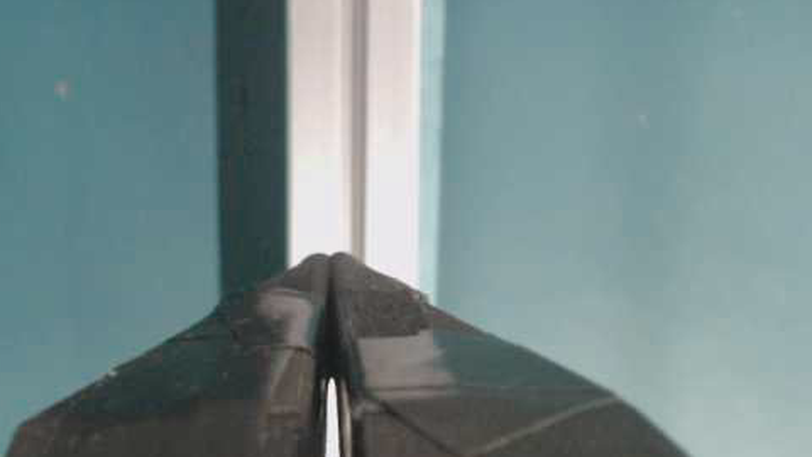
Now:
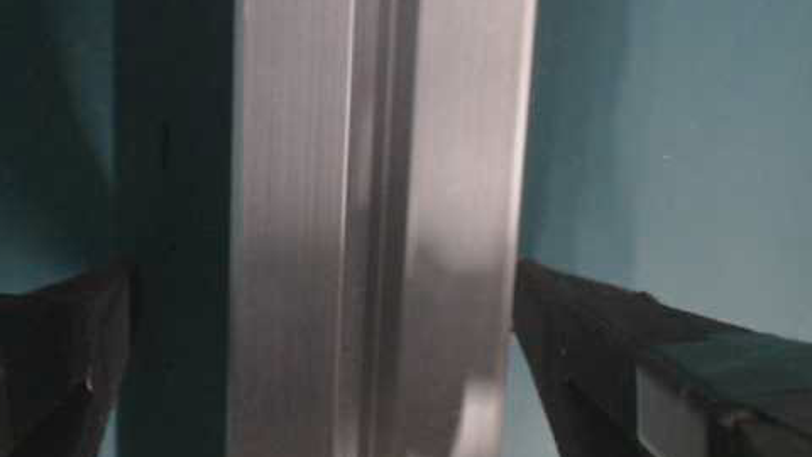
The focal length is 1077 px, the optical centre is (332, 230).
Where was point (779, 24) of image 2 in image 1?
[582, 27]
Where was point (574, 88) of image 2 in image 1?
[471, 66]
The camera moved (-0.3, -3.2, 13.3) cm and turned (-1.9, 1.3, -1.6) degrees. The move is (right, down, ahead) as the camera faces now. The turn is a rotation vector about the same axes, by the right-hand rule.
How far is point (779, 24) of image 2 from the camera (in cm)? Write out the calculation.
Same point in image 1: (582, 27)
Lens distortion: small
With the camera's turn undone = (582, 27) rotated by (1.9, -1.3, 1.6) degrees = (564, -2)
Disparity in x = 564 − 779 = -215 px
Pixels from centre = 564 − 332 = 232 px
Depth = (focal length × move right − pixels from centre × move ahead) / disparity = (1077 × (-0.3) − 232 × 13.3) / (-215) = (-323.1 − 3085.6) / (-215) = -3408.7 / (-215) = 15.9 cm
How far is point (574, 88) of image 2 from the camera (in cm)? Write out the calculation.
Same point in image 1: (471, 66)
Lens distortion: small
With the camera's turn undone = (471, 66) rotated by (1.9, -1.3, 1.6) degrees = (452, 33)
Disparity in x = 452 − 574 = -122 px
Pixels from centre = 452 − 332 = 120 px
Depth = (focal length × move right − pixels from centre × move ahead) / disparity = (1077 × (-0.3) − 120 × 13.3) / (-122) = (-323.1 − 1596) / (-122) = -1919.1 / (-122) = 15.7 cm
